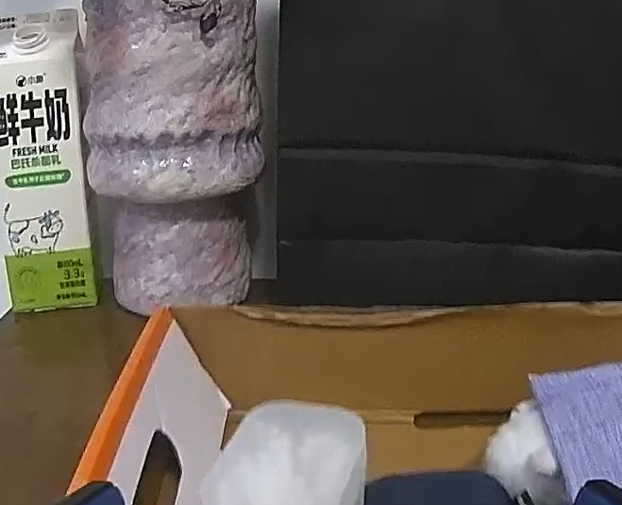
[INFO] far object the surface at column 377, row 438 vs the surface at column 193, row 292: the surface at column 193, row 292
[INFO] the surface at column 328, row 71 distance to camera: 0.46 m
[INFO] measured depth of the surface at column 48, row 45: 0.49 m
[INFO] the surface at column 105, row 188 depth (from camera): 0.48 m
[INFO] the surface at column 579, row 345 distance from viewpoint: 0.36 m
